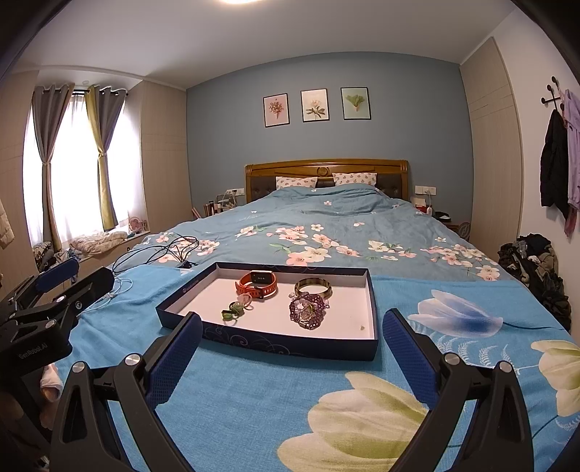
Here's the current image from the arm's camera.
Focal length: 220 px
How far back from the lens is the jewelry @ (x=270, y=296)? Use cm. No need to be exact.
36 cm
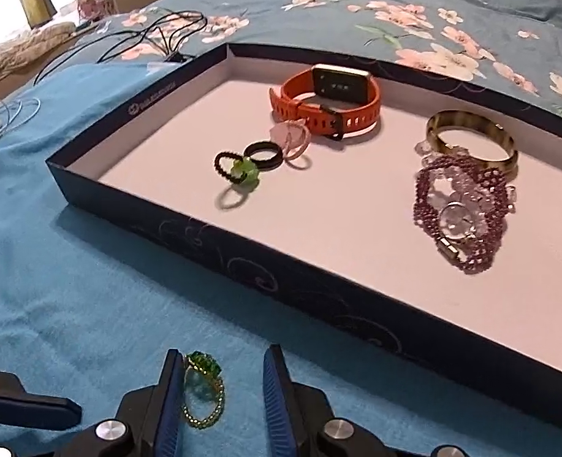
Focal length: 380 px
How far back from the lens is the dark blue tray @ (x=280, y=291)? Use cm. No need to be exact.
14 cm
